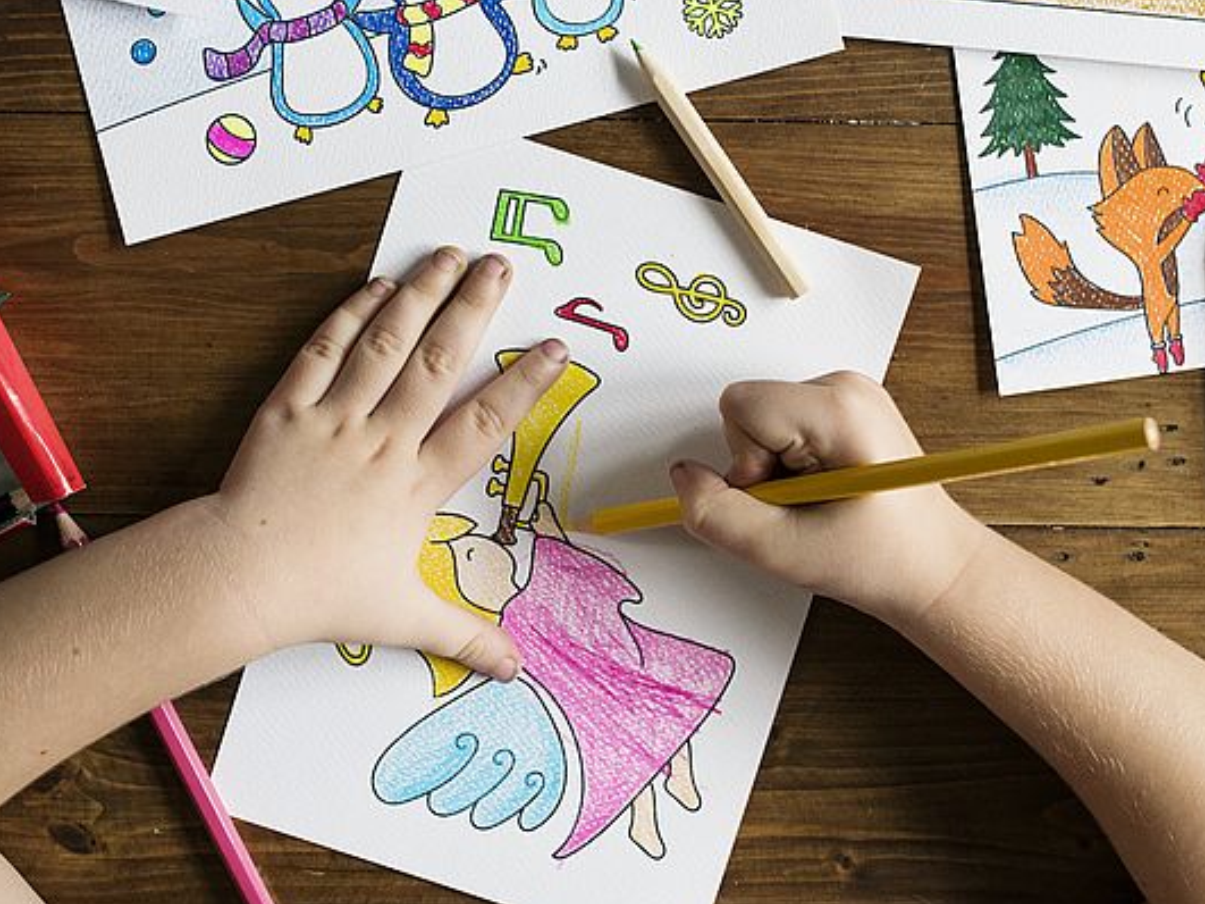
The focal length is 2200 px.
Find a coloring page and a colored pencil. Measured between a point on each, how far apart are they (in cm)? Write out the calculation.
Coloring page: at (577, 607), depth ≈ 68.6 cm
Colored pencil: at (906, 475), depth ≈ 60.4 cm
Offset across the image ≈ 9.8 cm
Depth offset = 68.6 - 60.4 = 8.2 cm
Straight-line distance = √(offset across the image² + depth offset²) = √(9.8² + 8.2²) = 12.8 cm
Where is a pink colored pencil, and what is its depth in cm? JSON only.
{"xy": [218, 821], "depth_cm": 68.1}
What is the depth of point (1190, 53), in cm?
67.1
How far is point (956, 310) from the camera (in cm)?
67.9
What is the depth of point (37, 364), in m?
0.678
